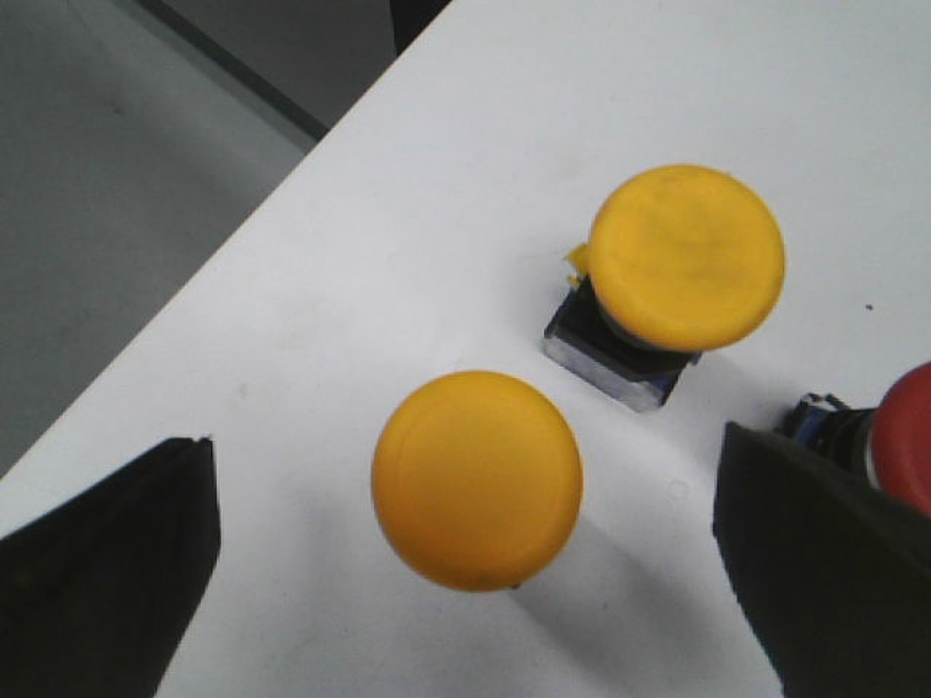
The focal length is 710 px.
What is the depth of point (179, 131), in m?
1.066
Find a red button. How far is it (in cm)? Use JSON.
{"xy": [899, 439], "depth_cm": 13.0}
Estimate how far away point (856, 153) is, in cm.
23.0
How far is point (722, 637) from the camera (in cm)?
18.9
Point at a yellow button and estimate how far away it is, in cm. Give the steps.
Position in the image: (476, 468)
Endpoints: (477, 372), (477, 589)
Span in pixels = 589 - 372 = 217 px
Physical span: about 3.8 cm
Depth = focal length * physical span / span in pixels = 710 * 3.8 / 217 = 12.4 cm
